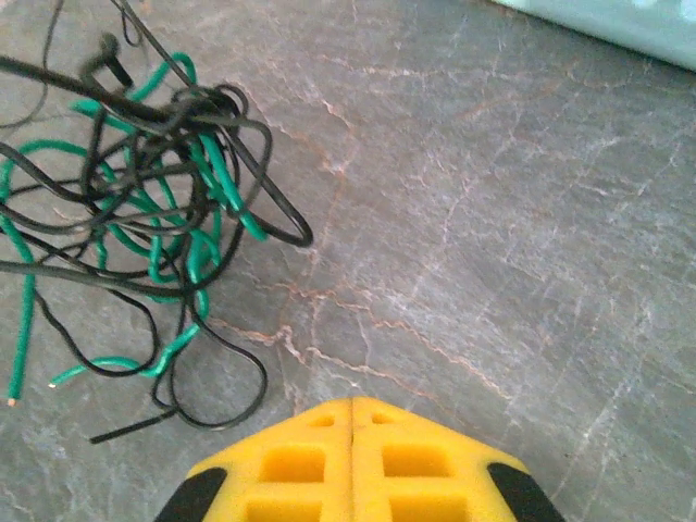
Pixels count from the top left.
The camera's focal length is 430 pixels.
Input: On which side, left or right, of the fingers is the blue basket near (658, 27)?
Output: Right
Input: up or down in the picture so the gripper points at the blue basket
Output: Up
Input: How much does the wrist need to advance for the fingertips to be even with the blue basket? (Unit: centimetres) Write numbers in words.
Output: Eight centimetres
